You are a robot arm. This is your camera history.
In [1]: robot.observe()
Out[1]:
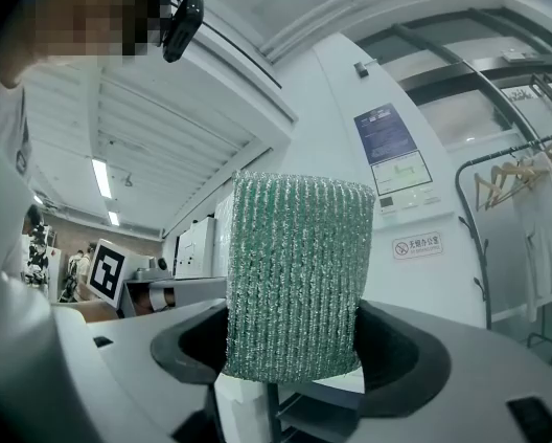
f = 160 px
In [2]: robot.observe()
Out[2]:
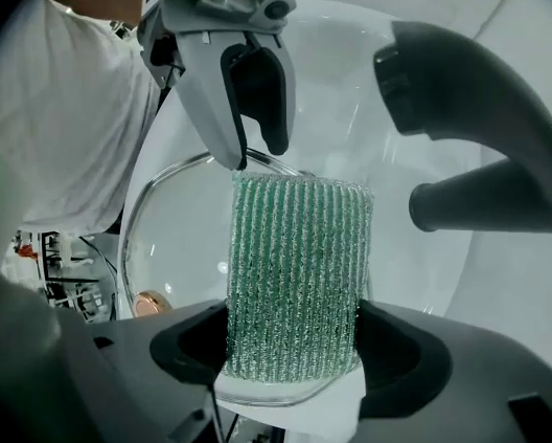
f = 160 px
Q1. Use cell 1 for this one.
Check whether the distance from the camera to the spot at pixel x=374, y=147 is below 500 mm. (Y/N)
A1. N.

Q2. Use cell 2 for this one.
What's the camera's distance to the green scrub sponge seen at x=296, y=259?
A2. ~92 mm.

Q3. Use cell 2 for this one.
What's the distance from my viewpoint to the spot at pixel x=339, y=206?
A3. ~98 mm.

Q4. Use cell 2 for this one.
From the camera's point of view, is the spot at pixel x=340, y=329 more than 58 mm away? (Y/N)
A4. Y.

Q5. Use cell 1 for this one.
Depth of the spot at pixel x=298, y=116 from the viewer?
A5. ~1513 mm.

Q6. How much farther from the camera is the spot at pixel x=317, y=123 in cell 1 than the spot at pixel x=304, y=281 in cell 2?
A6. 1205 mm.

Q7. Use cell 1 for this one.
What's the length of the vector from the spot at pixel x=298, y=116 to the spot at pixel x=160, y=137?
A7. ~1698 mm.

